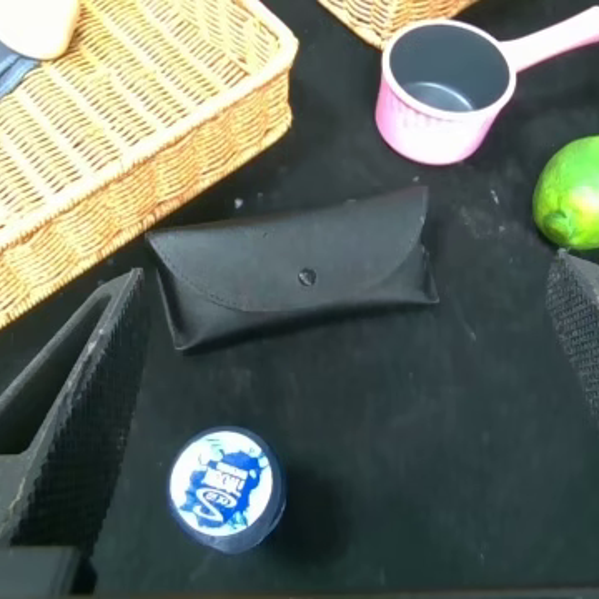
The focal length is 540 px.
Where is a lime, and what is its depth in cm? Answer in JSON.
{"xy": [594, 182], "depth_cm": 31.6}
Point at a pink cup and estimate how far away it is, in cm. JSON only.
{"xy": [451, 69], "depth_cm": 38.9}
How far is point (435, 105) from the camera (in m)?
0.401
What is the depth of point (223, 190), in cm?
36.6
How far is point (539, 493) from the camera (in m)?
0.294
